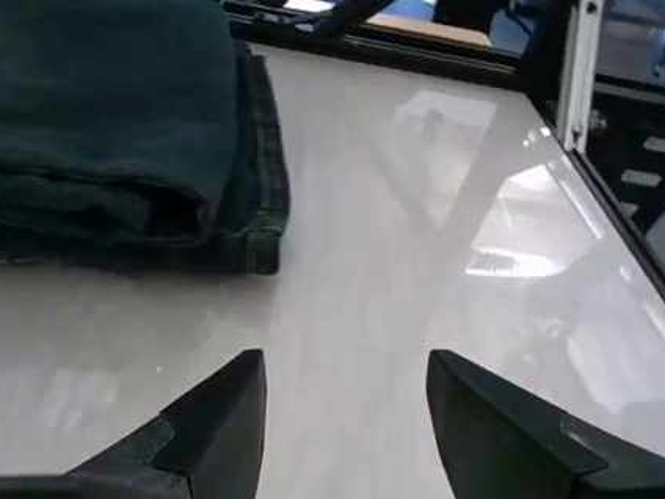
My fingers need to get to the jeans @ (x=29, y=142). Left or right, up or down, forward or back, by how much each?
Options: right 13 cm, down 4 cm, forward 13 cm | right 13 cm, up 4 cm, forward 13 cm | left 13 cm, down 4 cm, forward 13 cm | left 13 cm, up 4 cm, forward 13 cm
Answer: left 13 cm, up 4 cm, forward 13 cm
